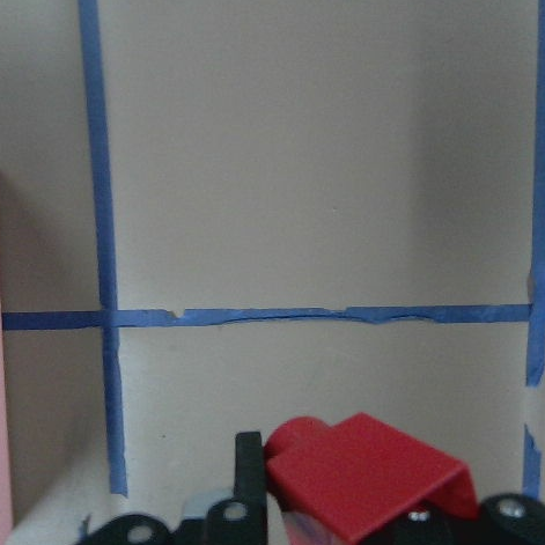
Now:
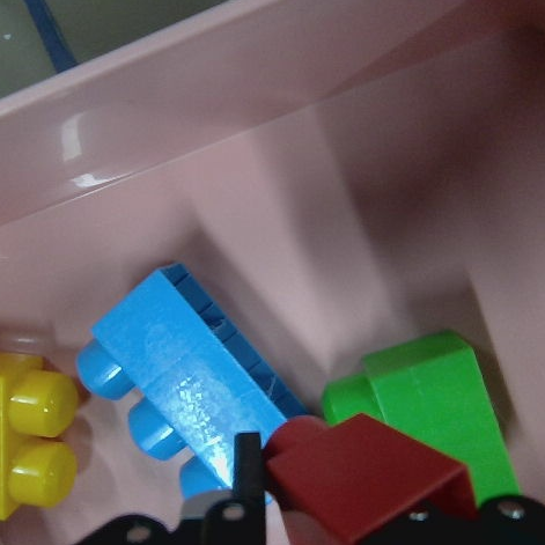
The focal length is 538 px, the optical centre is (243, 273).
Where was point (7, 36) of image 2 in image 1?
out of view
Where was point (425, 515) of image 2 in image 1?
on the gripper
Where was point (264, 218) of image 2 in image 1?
out of view
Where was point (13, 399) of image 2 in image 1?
out of view
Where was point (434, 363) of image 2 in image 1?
out of view
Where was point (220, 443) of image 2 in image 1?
out of view
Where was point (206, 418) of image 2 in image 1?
out of view
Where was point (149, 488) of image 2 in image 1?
out of view
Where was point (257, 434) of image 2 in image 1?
on the gripper
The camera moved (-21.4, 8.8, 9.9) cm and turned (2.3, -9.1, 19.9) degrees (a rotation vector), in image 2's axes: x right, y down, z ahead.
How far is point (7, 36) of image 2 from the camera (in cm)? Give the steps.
Match in image 1: out of view, so can't triangulate
Depth by eye ≈ 23.4 cm
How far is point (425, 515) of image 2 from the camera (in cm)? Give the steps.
Match in image 1: it moves with the camera, so can't triangulate
Depth by eye ≈ 10.9 cm
